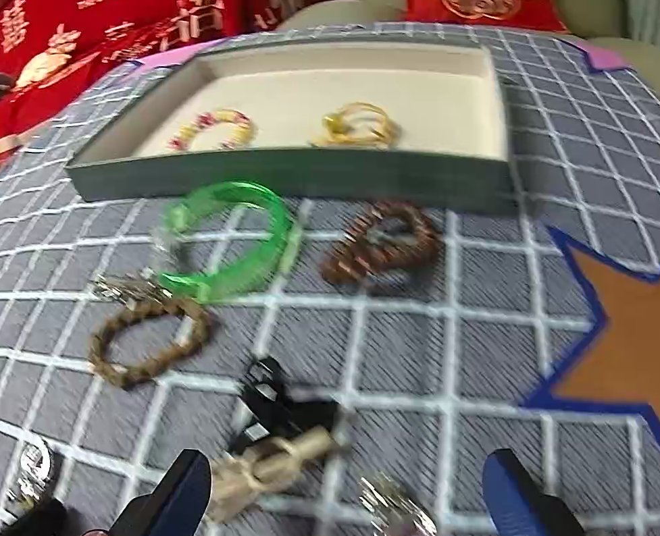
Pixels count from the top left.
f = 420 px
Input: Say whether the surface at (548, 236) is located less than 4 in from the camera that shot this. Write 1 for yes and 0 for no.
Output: 0
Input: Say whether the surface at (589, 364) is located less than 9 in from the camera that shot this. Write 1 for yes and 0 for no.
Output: 1
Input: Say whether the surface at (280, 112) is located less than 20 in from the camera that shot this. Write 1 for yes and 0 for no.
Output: 1
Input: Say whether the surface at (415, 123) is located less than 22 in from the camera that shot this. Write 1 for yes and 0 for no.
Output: 1
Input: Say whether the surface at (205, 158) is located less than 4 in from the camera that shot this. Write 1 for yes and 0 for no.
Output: 0
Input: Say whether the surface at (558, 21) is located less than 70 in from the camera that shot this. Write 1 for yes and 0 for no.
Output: 1
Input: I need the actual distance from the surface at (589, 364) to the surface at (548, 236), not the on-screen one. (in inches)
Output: Around 3 in.
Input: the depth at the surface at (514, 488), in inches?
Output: Around 3 in.
